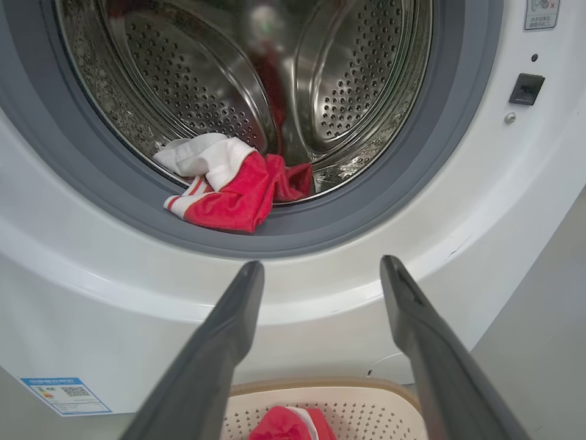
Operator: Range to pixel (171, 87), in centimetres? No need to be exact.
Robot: 46 cm.
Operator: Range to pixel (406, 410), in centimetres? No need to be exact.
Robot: 33 cm.
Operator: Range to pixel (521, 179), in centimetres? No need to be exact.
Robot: 23 cm.
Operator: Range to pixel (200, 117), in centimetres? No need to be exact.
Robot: 50 cm.
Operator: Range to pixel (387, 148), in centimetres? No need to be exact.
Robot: 28 cm.
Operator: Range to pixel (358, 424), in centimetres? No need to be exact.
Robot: 36 cm.
